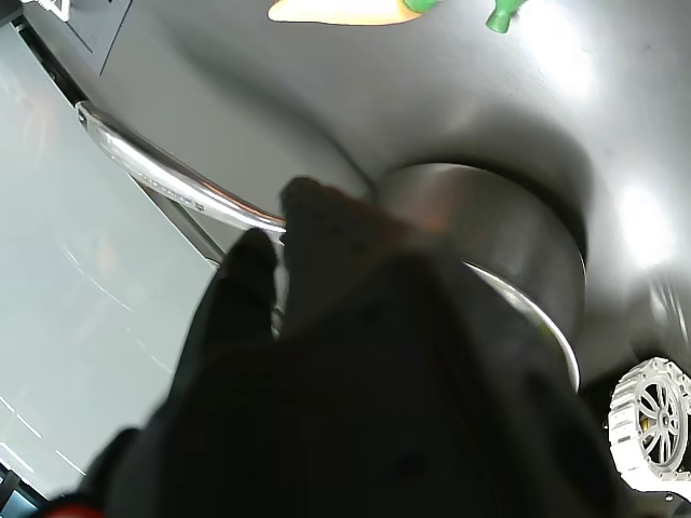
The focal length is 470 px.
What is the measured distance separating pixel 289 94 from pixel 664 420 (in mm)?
412

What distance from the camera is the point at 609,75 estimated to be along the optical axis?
205mm

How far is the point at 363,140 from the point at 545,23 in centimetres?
16.6

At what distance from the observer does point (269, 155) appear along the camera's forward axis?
1.292ft

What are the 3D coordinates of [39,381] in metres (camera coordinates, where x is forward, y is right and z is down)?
(0.400, -0.317, 0.128)

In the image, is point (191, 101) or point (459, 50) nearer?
point (459, 50)

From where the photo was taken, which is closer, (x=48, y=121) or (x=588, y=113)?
(x=588, y=113)

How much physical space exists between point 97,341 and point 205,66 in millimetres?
317

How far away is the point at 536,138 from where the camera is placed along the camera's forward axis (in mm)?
263

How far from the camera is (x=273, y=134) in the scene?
1.223 feet

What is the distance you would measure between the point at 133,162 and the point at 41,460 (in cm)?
34.7

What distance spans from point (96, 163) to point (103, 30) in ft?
0.56

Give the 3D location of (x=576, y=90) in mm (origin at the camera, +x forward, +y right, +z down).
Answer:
(224, 140, -100)

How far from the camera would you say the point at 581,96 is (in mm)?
225

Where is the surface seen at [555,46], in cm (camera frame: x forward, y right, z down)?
(21.3, 12.5, -12.2)

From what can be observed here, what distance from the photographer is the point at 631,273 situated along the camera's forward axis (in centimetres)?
28.8

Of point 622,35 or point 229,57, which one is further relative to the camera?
point 229,57

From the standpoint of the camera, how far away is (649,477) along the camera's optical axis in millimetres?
254

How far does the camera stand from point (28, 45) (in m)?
0.43

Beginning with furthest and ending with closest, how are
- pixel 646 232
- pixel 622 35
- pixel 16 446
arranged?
pixel 16 446 > pixel 646 232 > pixel 622 35

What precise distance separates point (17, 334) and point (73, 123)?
259 millimetres

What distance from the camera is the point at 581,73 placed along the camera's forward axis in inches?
8.49

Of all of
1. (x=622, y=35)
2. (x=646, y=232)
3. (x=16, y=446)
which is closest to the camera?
(x=622, y=35)
